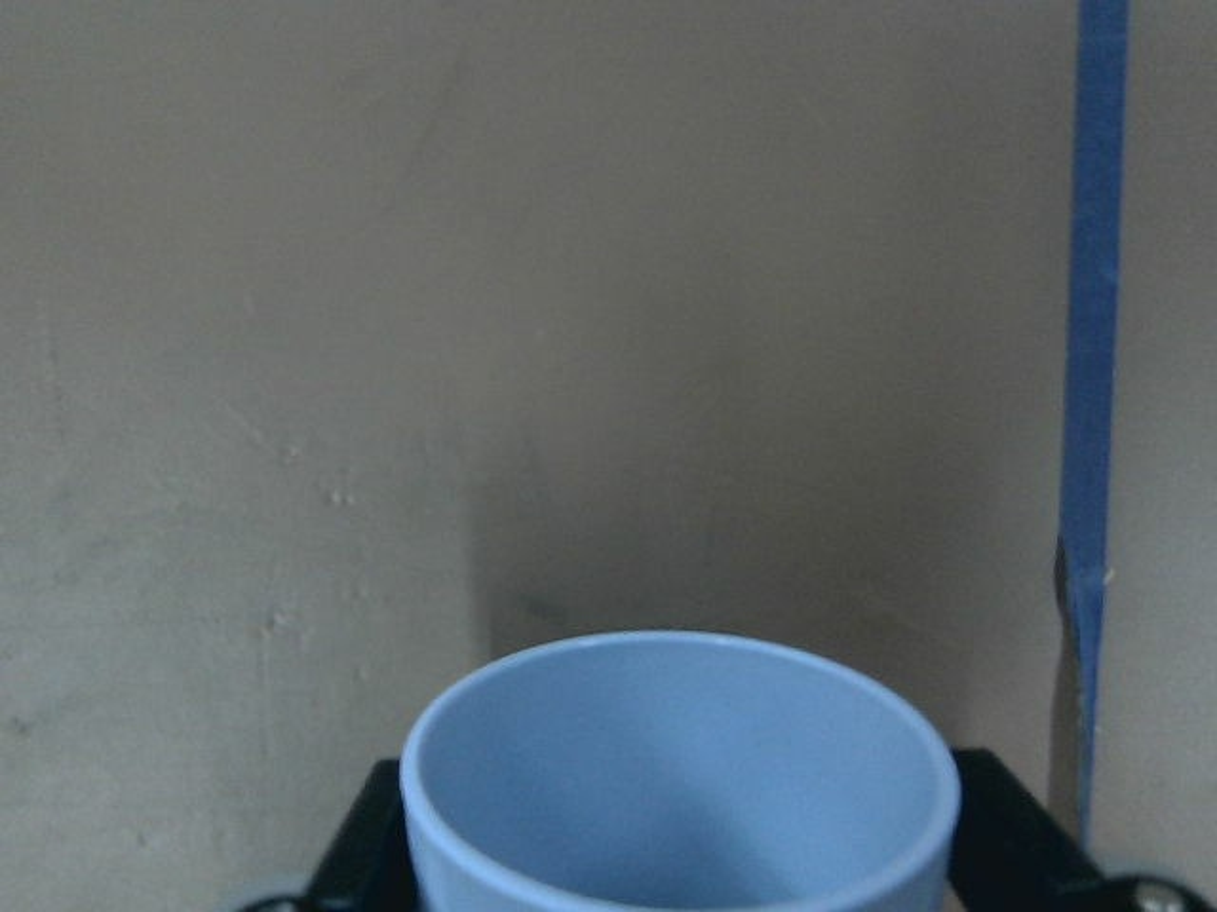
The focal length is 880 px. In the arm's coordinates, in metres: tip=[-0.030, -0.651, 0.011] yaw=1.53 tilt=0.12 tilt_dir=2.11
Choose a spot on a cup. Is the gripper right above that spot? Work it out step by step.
Cup: pixel (649, 768)
Where the gripper would land: (678, 776)
Error right in the image ~ -0.006 m
Error up in the image ~ 0.003 m
Image right, in the arm's axes = (cos(yaw), sin(yaw)) = (cos(1.53), sin(1.53)) = (0.041, 0.999)
Image up, in the arm's axes = (-sin(yaw), cos(yaw)) = (-0.999, 0.041)
Move = error right * image right + error up * image up = -0.006 * (0.041, 0.999) + 0.003 * (-0.999, 0.041) = (-0.003, -0.006) m
Target = tip + move = (-0.030, -0.651) + (-0.003, -0.006) = (-0.033, -0.657) m
Length of the move = sqrt((-0.003)**2 + (-0.006)**2) = 0.007 m
Lined up (within 0.02 m)? 0.007 < 0.02, so yes
